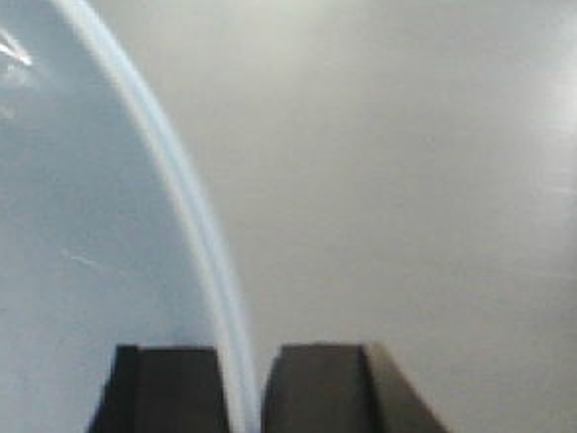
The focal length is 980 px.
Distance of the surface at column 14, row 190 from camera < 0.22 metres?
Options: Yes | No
Yes
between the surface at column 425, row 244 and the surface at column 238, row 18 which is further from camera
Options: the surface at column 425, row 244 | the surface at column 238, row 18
the surface at column 238, row 18
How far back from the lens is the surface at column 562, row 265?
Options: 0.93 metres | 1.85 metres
1.85 metres
